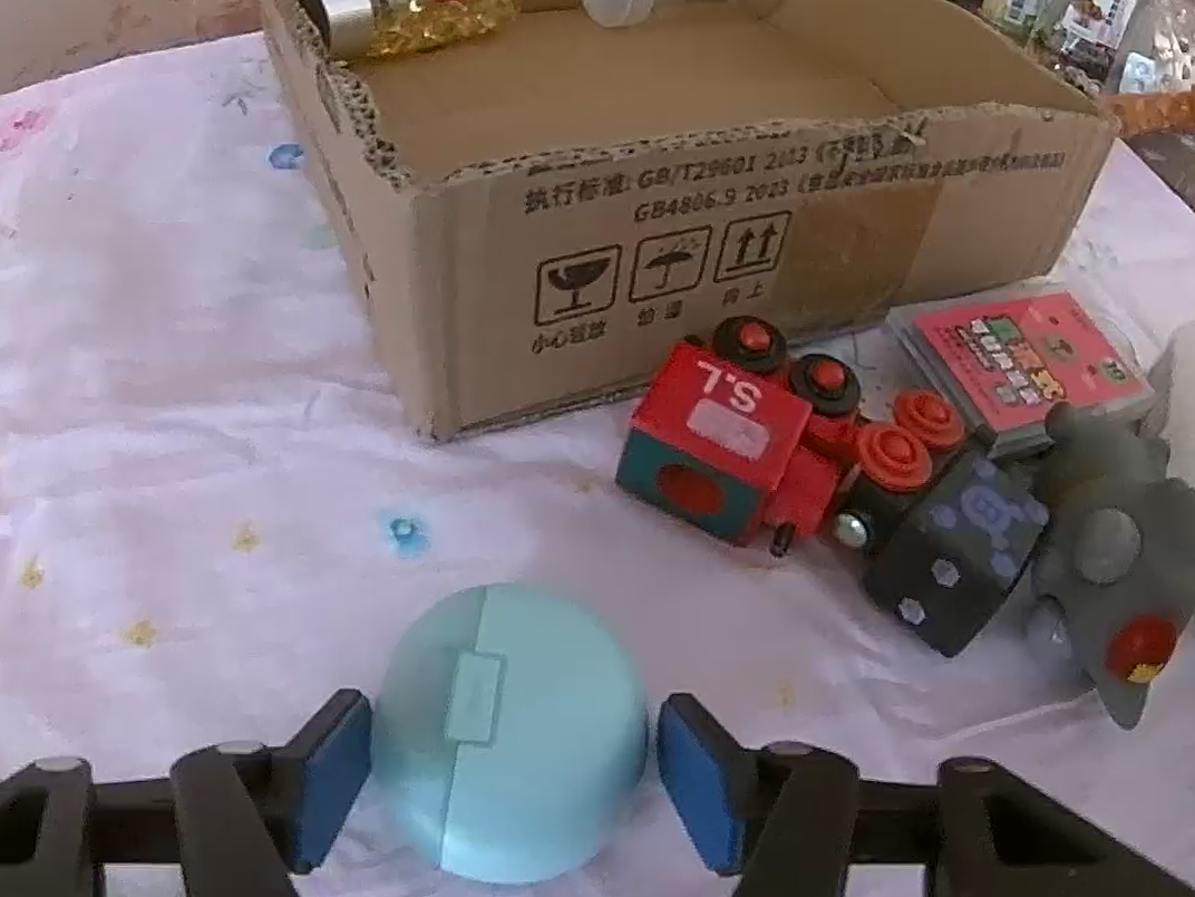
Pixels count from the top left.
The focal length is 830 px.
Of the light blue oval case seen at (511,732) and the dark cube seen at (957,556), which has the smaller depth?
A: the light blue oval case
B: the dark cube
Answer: A
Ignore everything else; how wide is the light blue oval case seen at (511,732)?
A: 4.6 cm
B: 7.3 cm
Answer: A
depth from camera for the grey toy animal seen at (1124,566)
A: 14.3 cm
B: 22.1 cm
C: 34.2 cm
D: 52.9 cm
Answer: A
